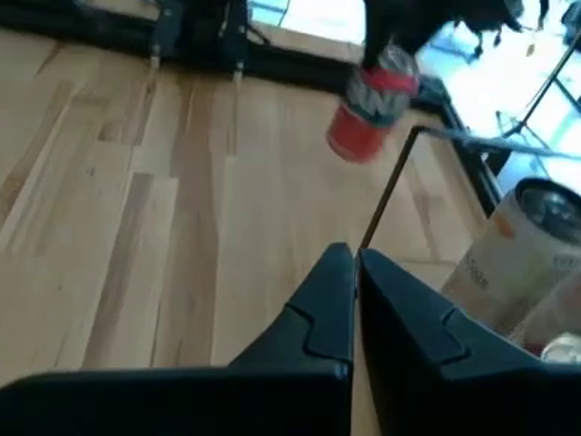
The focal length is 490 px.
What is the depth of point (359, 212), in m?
0.533
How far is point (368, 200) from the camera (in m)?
0.552
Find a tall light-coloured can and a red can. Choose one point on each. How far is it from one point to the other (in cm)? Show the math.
Tall light-coloured can: at (538, 242), depth ≈ 26.2 cm
Red can: at (381, 87), depth ≈ 47.4 cm
Difference across the image ≈ 13.9 cm
Depth difference = 47.4 - 26.2 = 21.2 cm
Distance = √(difference across the image² + depth difference²) = √(13.9² + 21.2²) = 25.4 cm
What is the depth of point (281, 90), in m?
0.674
